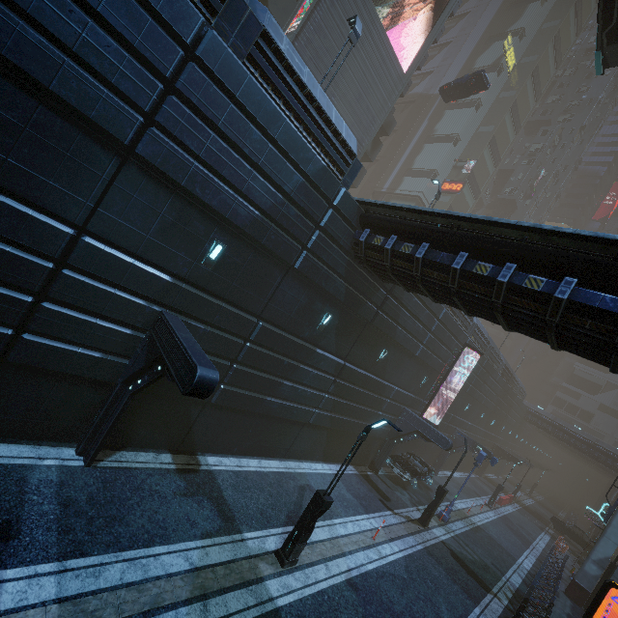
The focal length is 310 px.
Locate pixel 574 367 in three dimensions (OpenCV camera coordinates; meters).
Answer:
(66.16, 14.58, 77.12)

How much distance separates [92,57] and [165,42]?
1.64 m

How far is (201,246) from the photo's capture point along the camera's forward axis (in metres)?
9.52

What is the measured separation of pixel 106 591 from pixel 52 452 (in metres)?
4.21

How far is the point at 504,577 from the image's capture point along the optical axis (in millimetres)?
17844

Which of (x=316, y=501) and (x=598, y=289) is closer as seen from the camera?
(x=598, y=289)

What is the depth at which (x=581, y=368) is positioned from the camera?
75.8 meters

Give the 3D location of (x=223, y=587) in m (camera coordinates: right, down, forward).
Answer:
(-2.21, 7.21, 7.99)

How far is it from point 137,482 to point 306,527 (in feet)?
18.2

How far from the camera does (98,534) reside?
24.5 ft

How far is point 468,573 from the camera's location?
16000 millimetres

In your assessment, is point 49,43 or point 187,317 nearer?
point 49,43

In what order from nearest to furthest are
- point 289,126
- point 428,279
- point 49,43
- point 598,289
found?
1. point 49,43
2. point 598,289
3. point 289,126
4. point 428,279

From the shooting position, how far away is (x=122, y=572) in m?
7.01

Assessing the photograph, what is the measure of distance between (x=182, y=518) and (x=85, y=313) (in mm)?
6601

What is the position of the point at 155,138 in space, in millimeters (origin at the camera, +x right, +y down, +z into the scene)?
(-3806, -4238, 7684)

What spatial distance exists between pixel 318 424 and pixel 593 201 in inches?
3869

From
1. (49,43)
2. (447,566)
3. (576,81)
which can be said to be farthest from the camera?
(576,81)

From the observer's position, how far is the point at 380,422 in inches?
377

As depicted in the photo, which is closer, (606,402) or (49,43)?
(49,43)

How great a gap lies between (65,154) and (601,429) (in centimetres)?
9973

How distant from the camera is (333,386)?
1584cm

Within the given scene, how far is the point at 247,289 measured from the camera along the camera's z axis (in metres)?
11.0
